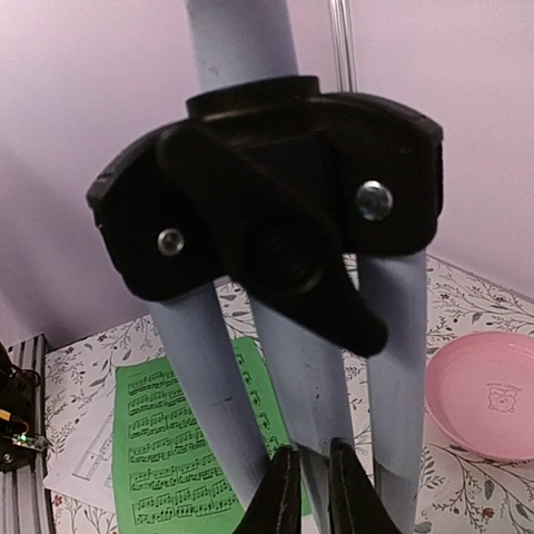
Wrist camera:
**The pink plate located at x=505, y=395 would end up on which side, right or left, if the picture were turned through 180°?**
Left

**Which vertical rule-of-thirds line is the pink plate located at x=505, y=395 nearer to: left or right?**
Right

